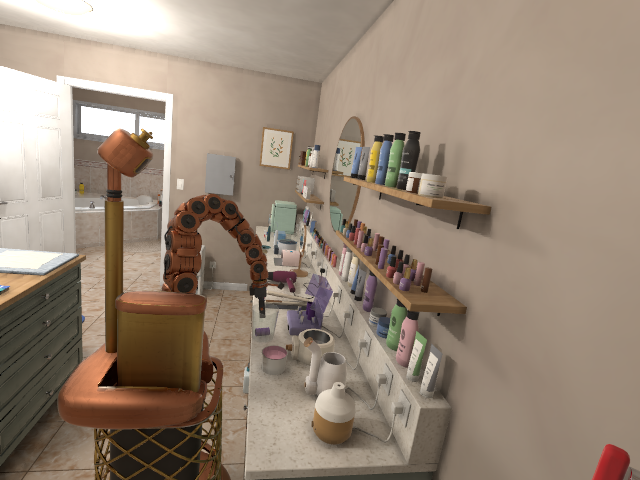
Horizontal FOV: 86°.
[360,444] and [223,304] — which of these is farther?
[223,304]

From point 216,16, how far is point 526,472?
9.046 feet

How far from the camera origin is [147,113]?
607.8 centimetres

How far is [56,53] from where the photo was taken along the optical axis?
3.28 m

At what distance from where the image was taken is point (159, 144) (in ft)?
20.54

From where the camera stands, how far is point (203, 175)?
12.381ft

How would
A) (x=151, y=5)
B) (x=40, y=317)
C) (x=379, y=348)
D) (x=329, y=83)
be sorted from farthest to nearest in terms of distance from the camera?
(x=329, y=83), (x=151, y=5), (x=40, y=317), (x=379, y=348)

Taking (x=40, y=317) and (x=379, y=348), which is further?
(x=40, y=317)

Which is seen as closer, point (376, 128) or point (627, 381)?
point (627, 381)

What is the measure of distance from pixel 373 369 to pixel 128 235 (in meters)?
5.24

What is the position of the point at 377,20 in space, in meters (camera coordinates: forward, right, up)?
(1.984, 0.334, 1.275)

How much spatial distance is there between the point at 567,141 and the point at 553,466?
0.63 metres

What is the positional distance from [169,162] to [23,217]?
4.467ft

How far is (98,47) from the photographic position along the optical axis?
332.9 cm

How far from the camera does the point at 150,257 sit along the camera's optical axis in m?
4.89

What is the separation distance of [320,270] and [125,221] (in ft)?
14.20

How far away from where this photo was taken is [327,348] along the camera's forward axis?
1.40 meters

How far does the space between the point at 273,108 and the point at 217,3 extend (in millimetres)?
1663

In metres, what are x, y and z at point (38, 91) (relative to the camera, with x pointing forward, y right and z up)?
(3.025, -2.493, 1.315)

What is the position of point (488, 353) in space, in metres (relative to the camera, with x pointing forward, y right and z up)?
(0.847, 0.418, -0.281)

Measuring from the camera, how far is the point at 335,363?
1.29 m

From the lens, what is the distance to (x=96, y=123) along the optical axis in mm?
6058

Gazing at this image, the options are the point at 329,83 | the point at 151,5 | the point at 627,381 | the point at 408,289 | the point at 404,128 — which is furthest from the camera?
the point at 329,83
